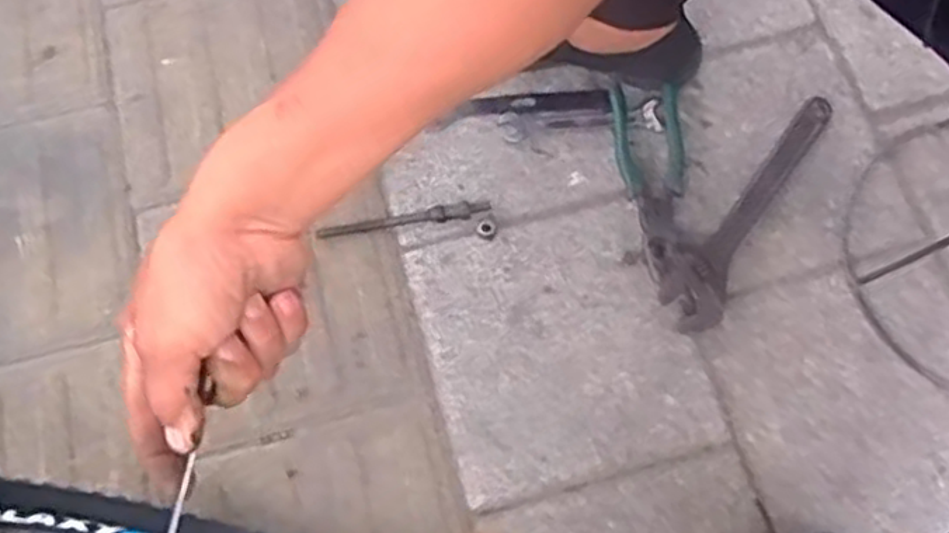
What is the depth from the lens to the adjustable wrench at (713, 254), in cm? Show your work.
Opposite edges: (817, 95), (686, 333)
Real size across the line of sight ≈ 27.0 cm
Size in pixels = √((817 − 686)² + (333 − 95)²) = 272 px
Focal length ≈ 880 px
Distance = focal length × real size ÷ size in pixels = 880 × 27.0 ÷ 272 = 87.4 cm
